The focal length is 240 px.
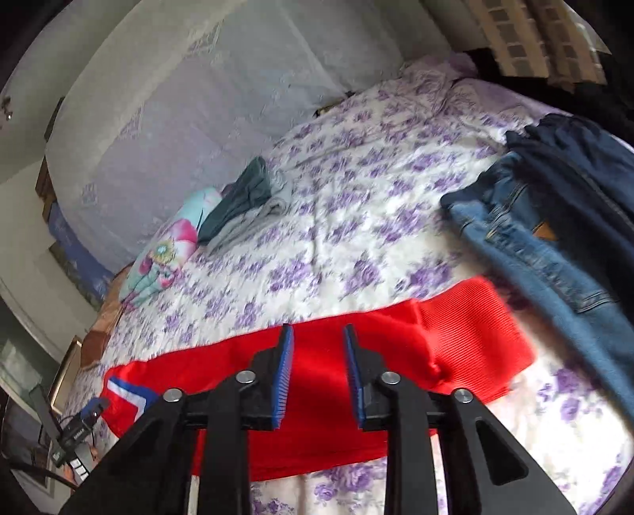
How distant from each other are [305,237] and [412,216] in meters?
0.174

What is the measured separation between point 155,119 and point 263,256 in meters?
0.814

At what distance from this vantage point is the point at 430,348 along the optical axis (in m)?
0.130

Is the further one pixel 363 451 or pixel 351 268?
pixel 351 268

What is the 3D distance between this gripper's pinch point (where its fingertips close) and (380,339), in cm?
4.6

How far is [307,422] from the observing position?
137 millimetres

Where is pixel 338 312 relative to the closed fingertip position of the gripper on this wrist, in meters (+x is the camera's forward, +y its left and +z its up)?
(0.103, -0.018, -0.004)

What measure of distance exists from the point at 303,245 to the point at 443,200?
0.207 meters

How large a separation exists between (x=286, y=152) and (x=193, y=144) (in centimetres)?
39.6

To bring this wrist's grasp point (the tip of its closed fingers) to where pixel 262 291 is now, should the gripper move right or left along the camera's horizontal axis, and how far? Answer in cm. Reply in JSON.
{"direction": "left", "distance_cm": 7.8}

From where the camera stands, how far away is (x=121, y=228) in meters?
0.904

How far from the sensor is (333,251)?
0.312 m

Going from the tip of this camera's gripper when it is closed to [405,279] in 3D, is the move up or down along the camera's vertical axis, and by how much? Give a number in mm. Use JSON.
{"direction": "up", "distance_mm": 28}

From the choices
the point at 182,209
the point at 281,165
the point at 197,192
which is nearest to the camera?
the point at 281,165

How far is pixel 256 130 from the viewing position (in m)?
0.709

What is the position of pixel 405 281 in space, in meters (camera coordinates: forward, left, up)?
(0.213, -0.079, -0.011)

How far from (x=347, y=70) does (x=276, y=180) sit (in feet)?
1.446

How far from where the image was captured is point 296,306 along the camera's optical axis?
0.891 ft

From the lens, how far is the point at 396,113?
0.534 m

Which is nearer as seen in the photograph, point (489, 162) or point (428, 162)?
point (489, 162)

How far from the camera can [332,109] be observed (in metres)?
0.613

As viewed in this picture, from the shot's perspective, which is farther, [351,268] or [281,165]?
[281,165]

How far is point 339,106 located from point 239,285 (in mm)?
591

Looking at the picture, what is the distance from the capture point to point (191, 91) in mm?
607

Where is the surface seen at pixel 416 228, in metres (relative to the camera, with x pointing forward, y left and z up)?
(0.254, -0.108, 0.046)

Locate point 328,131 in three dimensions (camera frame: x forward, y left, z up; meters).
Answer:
(0.614, -0.027, 0.394)

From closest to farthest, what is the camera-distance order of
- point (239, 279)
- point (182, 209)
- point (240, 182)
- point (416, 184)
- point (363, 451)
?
point (363, 451) → point (416, 184) → point (239, 279) → point (240, 182) → point (182, 209)
